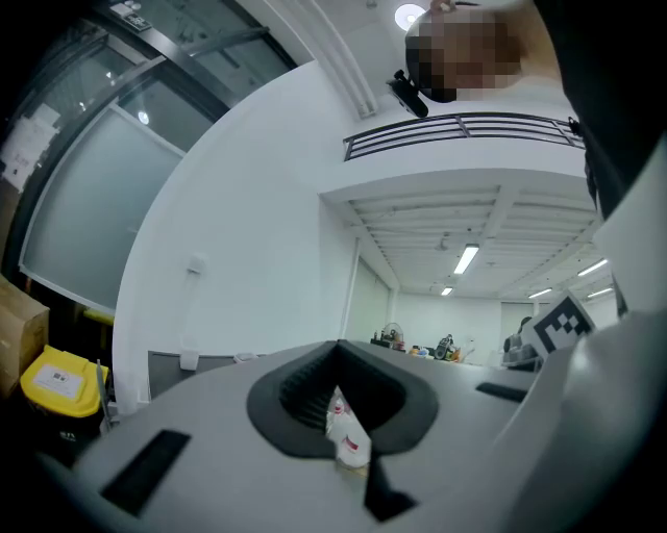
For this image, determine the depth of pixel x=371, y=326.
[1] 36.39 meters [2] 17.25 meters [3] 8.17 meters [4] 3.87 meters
[4]
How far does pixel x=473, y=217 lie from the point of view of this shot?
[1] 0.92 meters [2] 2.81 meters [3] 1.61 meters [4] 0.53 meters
[3]
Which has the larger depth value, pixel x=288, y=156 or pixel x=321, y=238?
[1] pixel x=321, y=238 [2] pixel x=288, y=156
[1]
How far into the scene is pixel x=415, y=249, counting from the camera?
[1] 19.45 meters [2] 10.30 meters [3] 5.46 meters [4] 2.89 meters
[4]
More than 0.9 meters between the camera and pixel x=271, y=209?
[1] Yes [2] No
[1]
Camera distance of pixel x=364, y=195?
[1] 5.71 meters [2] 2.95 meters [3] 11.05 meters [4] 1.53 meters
[4]
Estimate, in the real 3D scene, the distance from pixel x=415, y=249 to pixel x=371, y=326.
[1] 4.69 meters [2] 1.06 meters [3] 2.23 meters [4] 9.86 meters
[3]
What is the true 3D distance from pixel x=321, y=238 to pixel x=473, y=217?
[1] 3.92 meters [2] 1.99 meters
[2]
